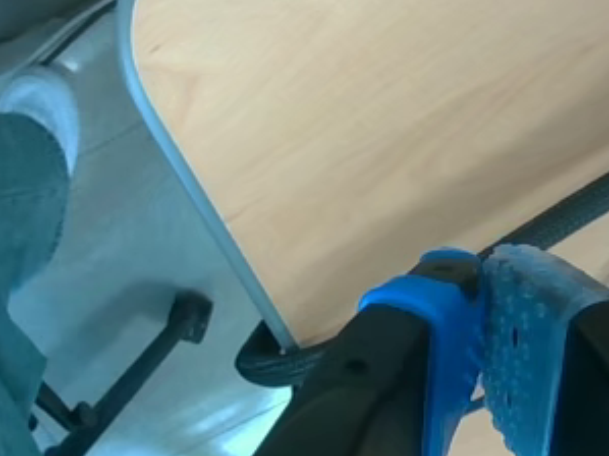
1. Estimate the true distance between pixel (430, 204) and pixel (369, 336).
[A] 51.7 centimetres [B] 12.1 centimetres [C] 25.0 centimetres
C
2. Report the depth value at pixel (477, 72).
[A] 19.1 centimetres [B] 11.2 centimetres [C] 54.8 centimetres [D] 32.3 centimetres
D
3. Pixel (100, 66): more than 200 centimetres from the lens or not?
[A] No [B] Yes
A
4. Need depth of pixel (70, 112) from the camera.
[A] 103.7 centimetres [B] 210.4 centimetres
A
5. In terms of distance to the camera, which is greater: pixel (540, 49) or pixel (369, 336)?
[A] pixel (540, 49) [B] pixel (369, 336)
A
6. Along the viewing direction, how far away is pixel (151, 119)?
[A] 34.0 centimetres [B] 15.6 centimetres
A
